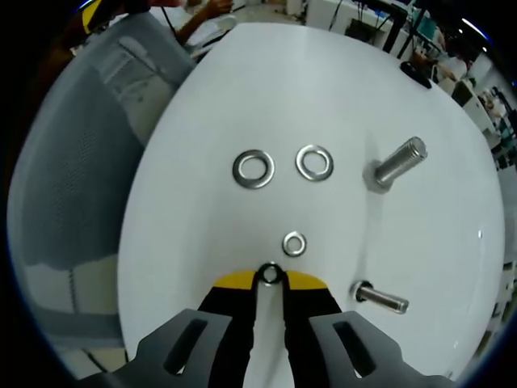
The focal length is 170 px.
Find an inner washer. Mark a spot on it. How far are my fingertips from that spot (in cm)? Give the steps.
Where the fingertips would meet: pixel (269, 275), depth ≈ 12.5 cm
Inner washer: pixel (295, 234), depth ≈ 13.0 cm
Forward = object depth - fingertip depth = 13.0 - 12.5 = 0.5 cm
Right of the fingertips ≈ 2.0 cm
Down from the fingertips ≈ -3.2 cm
Distance = √(forward² + right² + down²) = √(0.5² + 2.0² + (-3.2)²) = 3.8 cm
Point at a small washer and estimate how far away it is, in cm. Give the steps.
Location: (254, 153)
Edges: (233, 169), (274, 169)
Apparent span = 274 - 233 = 41 px
Real span ≈ 3.5 cm
Depth = focal length · real span / apparent span = 170 · 3.5 / 41 = 14.5 cm
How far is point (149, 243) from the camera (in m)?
0.128
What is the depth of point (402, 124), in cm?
16.4
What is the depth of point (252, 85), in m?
0.178
